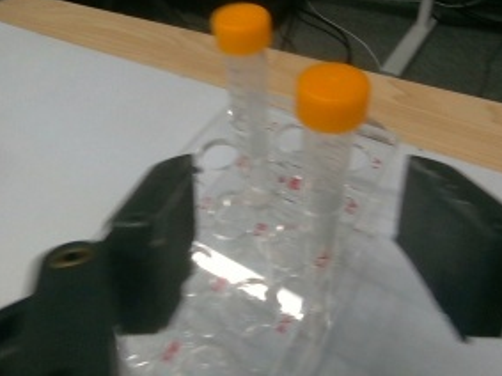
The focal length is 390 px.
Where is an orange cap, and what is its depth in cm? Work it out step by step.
Location: (332, 84)
Endpoints: (297, 97), (368, 97)
Size in pixels = 368 - 297 = 71 px
Physical size ≈ 1.9 cm
Depth = focal length * physical size / size in pixels = 390 * 1.9 / 71 = 10.4 cm
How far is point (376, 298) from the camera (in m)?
0.186
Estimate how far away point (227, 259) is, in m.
0.200
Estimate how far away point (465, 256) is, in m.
0.075
